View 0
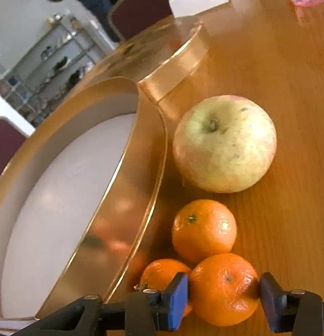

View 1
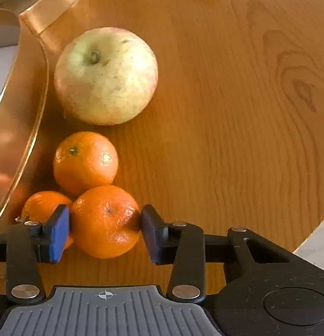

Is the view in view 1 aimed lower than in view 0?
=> yes
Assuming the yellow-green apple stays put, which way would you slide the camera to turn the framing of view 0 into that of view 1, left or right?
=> right
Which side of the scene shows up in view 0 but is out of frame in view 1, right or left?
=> left
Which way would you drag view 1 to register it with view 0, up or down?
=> down
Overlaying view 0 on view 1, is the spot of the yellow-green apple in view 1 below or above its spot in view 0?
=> above
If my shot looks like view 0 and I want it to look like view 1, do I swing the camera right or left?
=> right
